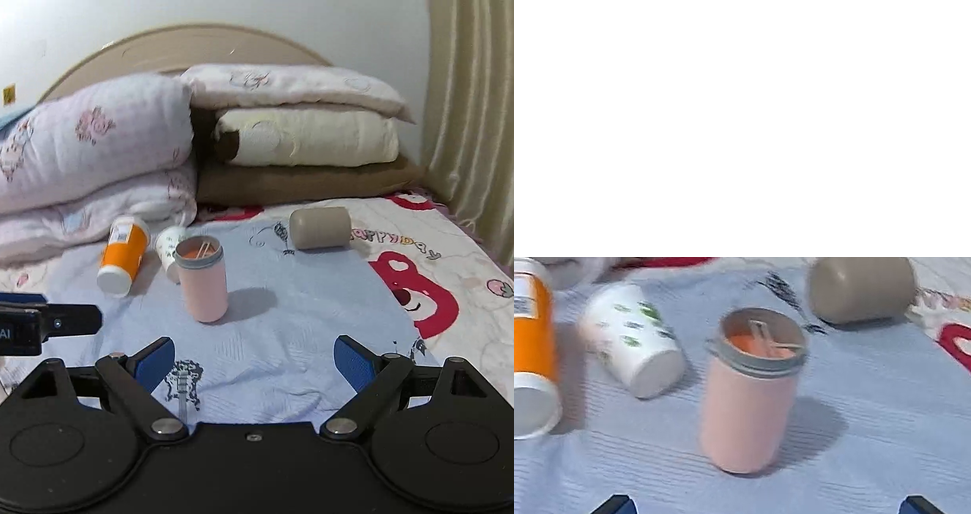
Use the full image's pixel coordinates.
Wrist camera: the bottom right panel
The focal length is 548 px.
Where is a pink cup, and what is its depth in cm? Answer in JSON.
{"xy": [750, 394], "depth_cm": 35.0}
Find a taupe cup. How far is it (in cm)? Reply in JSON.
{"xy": [862, 286], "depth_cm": 56.0}
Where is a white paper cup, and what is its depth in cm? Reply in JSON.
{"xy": [633, 348], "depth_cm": 42.2}
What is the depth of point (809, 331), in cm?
57.3
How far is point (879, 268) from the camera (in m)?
0.572
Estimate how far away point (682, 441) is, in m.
0.422
